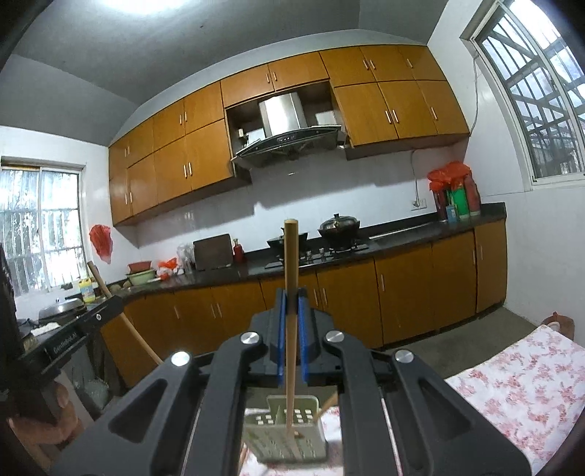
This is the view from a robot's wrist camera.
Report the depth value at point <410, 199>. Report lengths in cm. 179 centimetres
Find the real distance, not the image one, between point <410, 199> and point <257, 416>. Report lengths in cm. 198 centimetres
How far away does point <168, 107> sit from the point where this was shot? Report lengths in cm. 170 centimetres
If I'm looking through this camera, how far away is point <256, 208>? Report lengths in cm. 203 centimetres
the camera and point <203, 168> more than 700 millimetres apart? yep
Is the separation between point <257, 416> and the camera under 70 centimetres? yep
